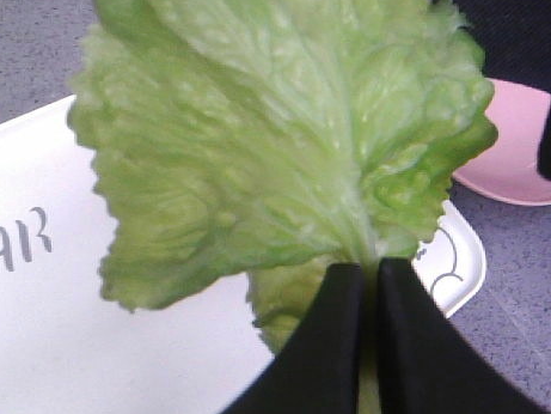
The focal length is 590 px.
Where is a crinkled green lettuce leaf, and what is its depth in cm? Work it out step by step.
Location: (279, 108)
Opposite edges: (69, 119), (485, 119)
Size in the image = 485 − 69 = 416 px
Actual size ≈ 8.8 cm
Distance = focal length × actual size / size in the image = 590 × 8.8 / 416 = 12.5 cm
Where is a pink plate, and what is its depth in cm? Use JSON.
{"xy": [504, 176], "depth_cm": 48.3}
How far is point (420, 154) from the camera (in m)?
0.129
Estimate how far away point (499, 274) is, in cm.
44.4
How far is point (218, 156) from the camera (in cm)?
11.9
